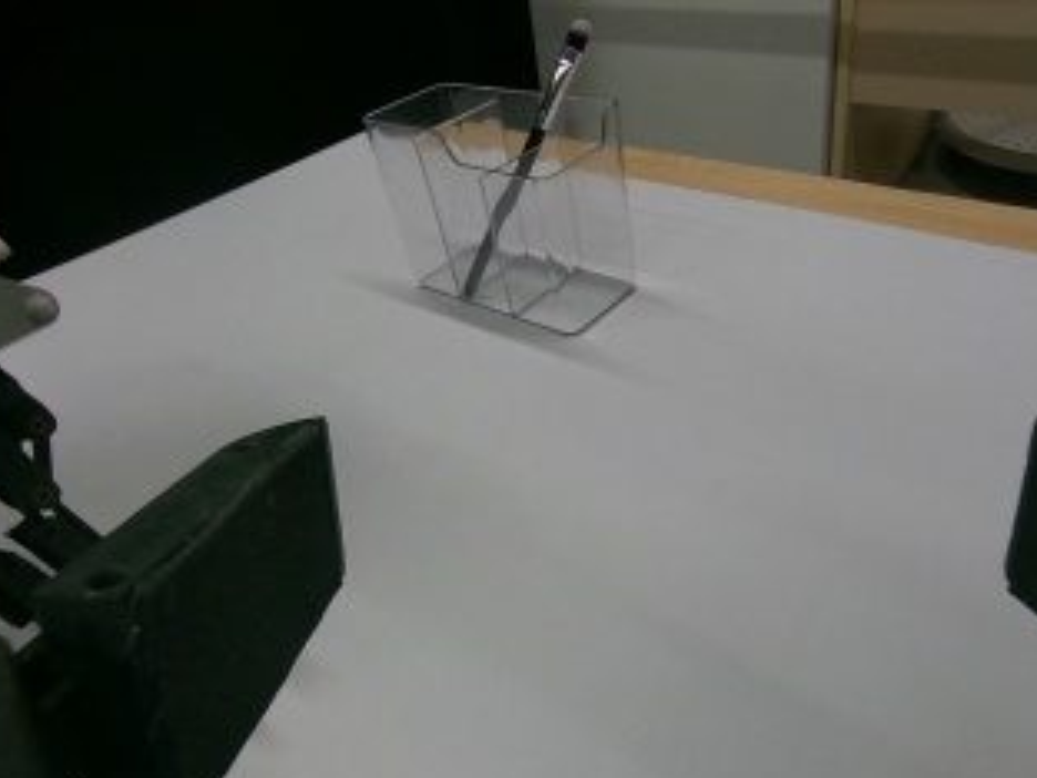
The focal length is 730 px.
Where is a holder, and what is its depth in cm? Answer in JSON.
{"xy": [553, 287], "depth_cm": 35.4}
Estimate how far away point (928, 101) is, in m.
1.359
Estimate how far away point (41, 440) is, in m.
0.228
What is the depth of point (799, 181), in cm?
52.9
